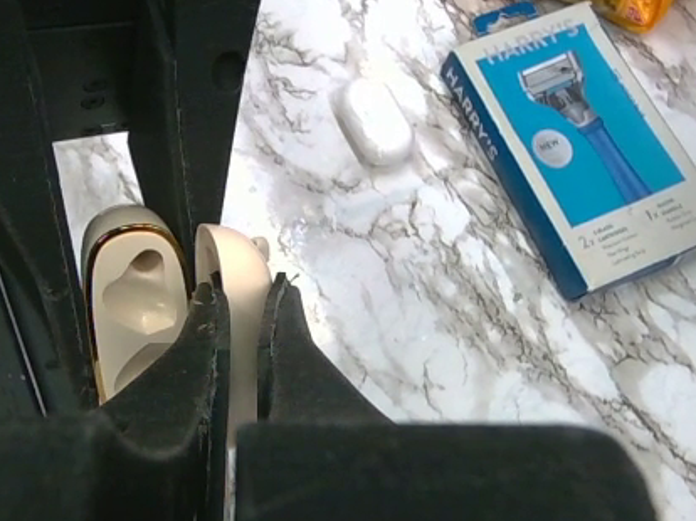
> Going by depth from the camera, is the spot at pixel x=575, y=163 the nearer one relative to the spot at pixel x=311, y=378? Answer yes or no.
No
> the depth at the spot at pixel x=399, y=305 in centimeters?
44.2 centimeters
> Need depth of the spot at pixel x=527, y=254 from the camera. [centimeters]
46.2 centimeters
